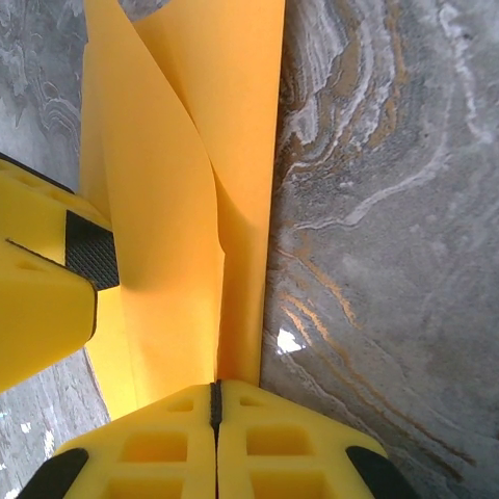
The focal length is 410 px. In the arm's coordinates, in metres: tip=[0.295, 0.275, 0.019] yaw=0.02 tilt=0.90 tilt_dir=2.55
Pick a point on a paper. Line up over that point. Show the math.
Paper: pixel (159, 208)
Where the gripper would land: (237, 396)
Error right in the picture ≈ -0.020 m
Error up in the picture ≈ 0.046 m
Picture right, in the arm's axes = (cos(yaw), sin(yaw)) = (cos(0.02), sin(0.02)) = (1.000, 0.020)
Picture up, in the arm's axes = (-sin(yaw), cos(yaw)) = (-0.020, 1.000)
Move = error right * picture right + error up * picture up = -0.020 * (1.000, 0.020) + 0.046 * (-0.020, 1.000) = (-0.021, 0.046) m
Goal = tip + move = (0.295, 0.275) + (-0.021, 0.046) = (0.274, 0.321) m
Length of the move = sqrt((-0.021)^2 + 0.046^2) = 0.051 m
Lined up before the move (within 0.02 m)? 0.051 >= 0.02, so no
